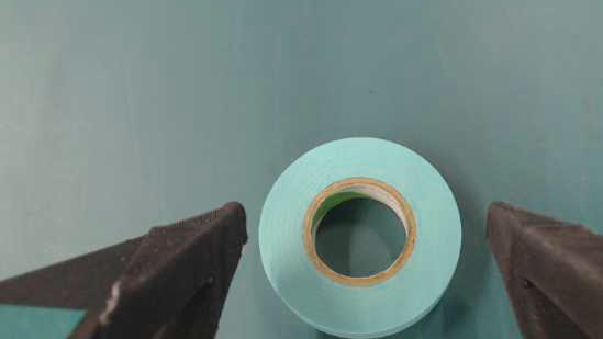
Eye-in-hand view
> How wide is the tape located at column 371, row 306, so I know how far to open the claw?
Around 5.2 centimeters across.
